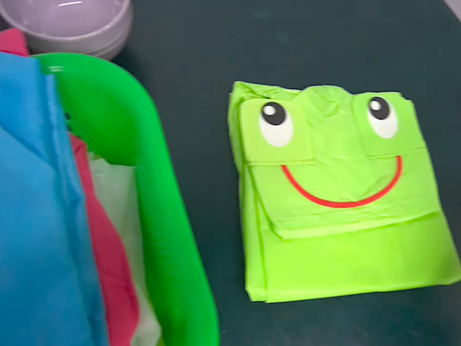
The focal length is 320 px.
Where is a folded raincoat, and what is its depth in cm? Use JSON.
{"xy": [342, 198], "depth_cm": 32.4}
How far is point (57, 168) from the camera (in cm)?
20.6
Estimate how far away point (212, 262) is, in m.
0.298
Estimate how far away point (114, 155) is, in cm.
28.0
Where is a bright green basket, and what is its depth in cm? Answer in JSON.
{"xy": [175, 246], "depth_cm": 20.6}
